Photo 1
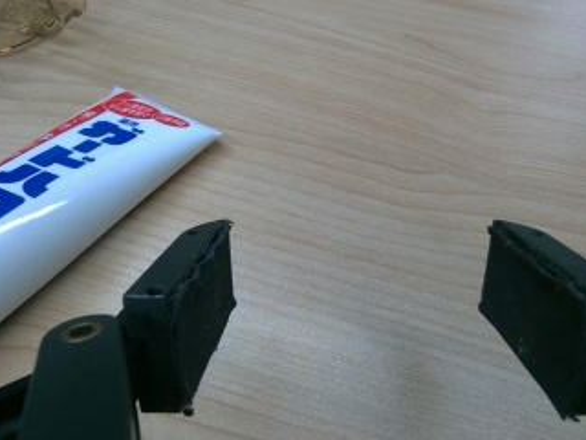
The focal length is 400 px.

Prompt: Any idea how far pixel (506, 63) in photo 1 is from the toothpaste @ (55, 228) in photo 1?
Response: 8.9 in

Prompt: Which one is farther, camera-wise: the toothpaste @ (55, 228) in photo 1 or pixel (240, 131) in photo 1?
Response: pixel (240, 131) in photo 1

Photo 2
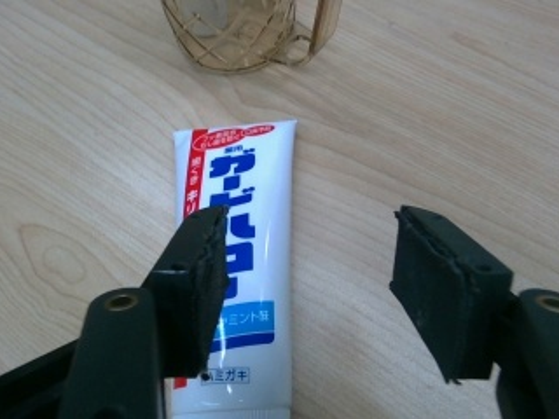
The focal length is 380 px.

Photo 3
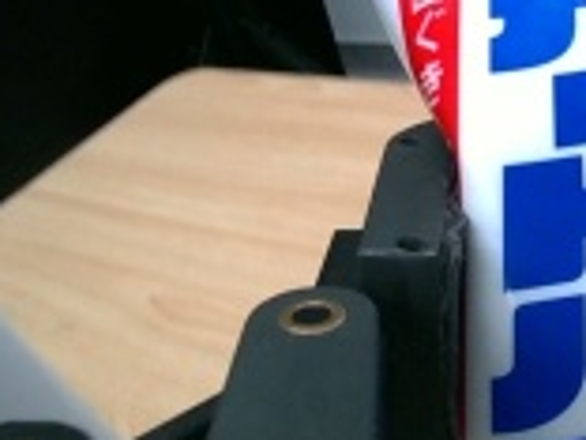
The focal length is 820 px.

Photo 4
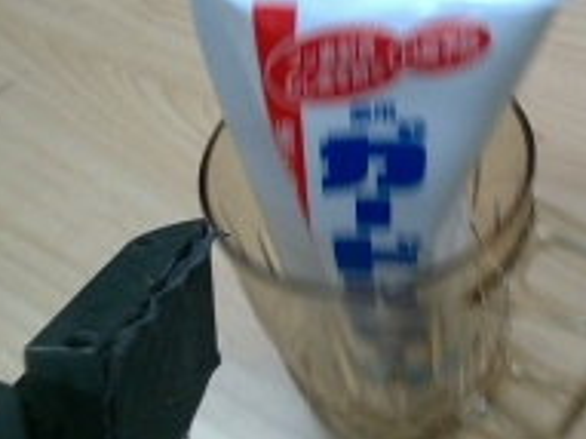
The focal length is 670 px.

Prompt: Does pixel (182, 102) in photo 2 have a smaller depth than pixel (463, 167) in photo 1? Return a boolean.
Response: false

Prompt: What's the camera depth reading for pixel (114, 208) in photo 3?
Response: 18.2 in

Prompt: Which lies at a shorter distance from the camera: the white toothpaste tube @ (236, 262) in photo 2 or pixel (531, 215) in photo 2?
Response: the white toothpaste tube @ (236, 262) in photo 2

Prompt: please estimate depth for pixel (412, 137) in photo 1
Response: 7.2 in

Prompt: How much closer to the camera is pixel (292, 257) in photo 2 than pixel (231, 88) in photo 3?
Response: 14.5 in

